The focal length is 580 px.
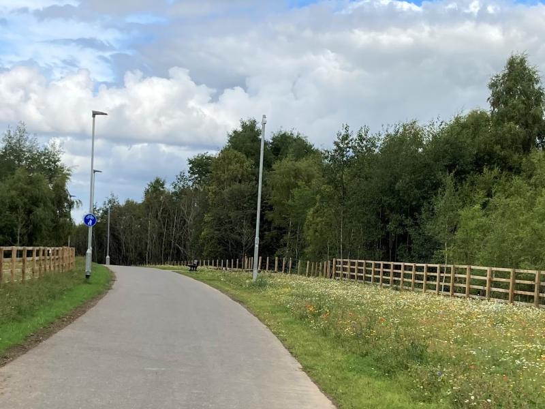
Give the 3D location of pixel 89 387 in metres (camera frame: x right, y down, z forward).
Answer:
(-2.28, 2.28, 7.28)

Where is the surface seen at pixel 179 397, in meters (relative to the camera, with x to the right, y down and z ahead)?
(-1.13, 2.34, 7.10)

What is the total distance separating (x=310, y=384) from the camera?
8.39 meters

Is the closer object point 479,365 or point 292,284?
point 479,365

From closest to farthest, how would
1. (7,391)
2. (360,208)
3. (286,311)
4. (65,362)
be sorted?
(7,391) < (65,362) < (286,311) < (360,208)

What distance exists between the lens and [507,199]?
34.6m

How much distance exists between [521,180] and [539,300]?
67.0 feet

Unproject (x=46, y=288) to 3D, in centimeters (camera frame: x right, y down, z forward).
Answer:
(-727, 269, 1881)

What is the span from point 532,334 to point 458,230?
79.0 feet

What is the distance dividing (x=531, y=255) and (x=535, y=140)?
24351 mm

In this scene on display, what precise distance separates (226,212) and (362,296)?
180 ft

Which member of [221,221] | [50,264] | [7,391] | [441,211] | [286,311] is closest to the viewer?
[7,391]

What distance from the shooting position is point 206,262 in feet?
261

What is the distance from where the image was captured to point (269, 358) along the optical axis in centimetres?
1029

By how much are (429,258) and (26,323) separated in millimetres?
32572

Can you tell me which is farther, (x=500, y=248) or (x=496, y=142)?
(x=496, y=142)

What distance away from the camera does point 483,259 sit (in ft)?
96.4

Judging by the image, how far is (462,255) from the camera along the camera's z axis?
1340 inches

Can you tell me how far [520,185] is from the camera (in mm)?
37812

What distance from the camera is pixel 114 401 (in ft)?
21.9

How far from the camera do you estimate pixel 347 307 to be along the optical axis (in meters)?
17.0

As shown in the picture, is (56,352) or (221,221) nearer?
(56,352)

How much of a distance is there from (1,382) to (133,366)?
1.98m
